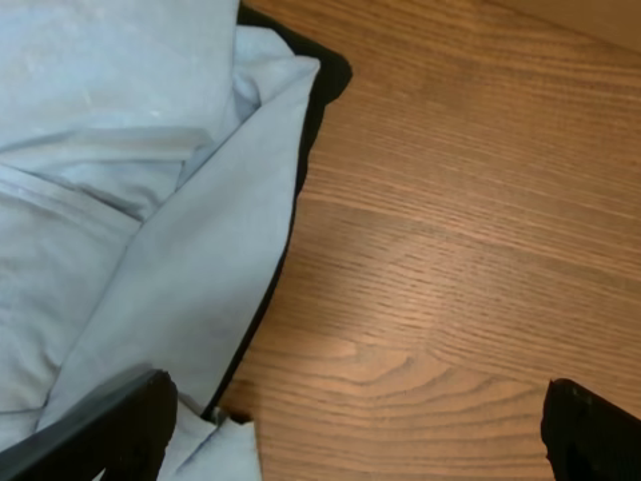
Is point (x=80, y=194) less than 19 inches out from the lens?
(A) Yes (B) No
(A) Yes
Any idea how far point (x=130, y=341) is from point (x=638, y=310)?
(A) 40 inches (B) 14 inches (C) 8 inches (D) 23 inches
(B) 14 inches
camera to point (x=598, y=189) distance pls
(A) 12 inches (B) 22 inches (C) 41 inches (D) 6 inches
(A) 12 inches
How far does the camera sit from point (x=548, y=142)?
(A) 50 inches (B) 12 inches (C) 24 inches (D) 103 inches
(B) 12 inches
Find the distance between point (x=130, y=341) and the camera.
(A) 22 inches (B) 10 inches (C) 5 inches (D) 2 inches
(B) 10 inches
